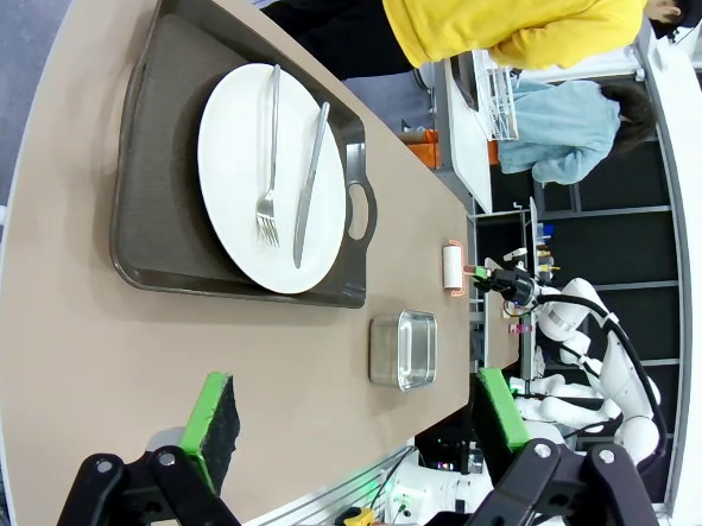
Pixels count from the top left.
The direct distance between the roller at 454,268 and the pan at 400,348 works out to nineteen inches.
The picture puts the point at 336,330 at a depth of twenty-three inches.
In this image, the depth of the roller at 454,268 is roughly forty-two inches.
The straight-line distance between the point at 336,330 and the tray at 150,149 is fourteen inches.
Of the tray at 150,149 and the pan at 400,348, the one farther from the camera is the pan.
